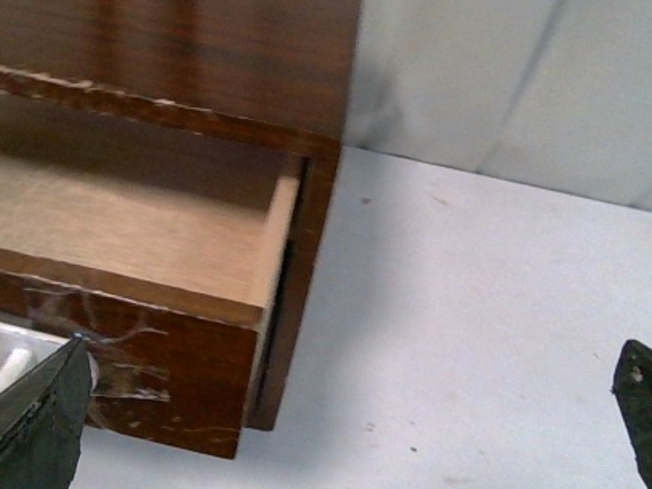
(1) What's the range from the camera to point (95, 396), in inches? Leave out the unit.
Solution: 9.1
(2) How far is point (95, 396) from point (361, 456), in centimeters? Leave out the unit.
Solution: 21.3
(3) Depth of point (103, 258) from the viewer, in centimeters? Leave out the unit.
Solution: 30.3
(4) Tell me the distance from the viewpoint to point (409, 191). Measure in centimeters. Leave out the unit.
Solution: 63.3
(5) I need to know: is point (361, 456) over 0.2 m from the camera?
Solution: Yes
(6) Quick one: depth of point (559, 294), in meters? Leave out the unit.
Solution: 0.559
